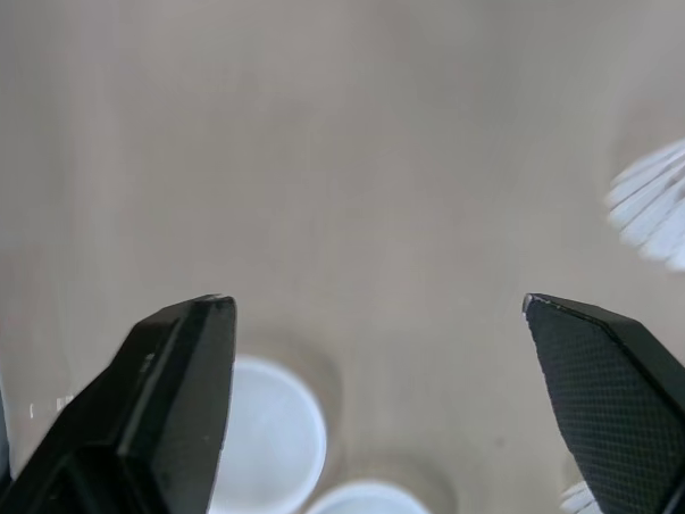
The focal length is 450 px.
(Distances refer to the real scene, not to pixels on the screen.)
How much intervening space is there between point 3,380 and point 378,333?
14.3 cm

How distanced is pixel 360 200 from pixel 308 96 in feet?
0.14

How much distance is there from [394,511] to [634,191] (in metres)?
0.16

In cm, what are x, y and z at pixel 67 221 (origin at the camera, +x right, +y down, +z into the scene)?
(-10.4, -1.4, 16.6)

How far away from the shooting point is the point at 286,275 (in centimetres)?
16.9

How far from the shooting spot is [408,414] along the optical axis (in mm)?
172

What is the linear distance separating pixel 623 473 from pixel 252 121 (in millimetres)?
152

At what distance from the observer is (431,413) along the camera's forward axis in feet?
0.57

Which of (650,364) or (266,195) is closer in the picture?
(650,364)

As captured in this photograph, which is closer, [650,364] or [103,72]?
[650,364]

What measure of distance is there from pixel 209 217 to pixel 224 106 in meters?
0.04

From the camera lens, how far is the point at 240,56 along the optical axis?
0.17m

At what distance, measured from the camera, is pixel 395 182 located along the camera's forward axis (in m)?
0.17

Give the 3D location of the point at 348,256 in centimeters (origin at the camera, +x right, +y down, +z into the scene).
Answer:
(0.2, 0.0, 17.1)

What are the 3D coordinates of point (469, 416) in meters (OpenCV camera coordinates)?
(0.050, 0.063, 0.173)

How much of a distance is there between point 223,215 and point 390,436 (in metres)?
0.11

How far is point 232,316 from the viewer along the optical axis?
0.10m

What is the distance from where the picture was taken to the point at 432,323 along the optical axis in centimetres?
17.2

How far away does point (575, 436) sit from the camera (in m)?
0.08

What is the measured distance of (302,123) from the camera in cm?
16.9

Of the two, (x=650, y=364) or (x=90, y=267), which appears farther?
(x=90, y=267)
